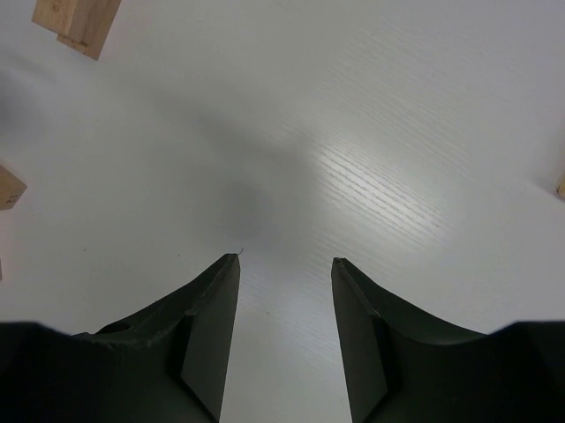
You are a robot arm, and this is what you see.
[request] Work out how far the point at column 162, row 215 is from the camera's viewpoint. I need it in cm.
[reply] I'd estimate 28.2cm.
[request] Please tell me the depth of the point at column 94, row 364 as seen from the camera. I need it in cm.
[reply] The depth is 4.6cm.
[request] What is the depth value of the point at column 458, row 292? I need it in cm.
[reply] I'd say 28.6cm.
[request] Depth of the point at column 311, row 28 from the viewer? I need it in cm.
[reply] Its depth is about 25.5cm.
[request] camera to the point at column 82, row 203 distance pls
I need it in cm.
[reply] Close to 28.3cm.
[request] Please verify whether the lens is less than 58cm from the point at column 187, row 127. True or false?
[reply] true
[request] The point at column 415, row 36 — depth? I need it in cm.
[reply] Roughly 25.5cm from the viewpoint.
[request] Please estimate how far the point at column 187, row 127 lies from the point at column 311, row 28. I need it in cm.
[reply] 11.9cm
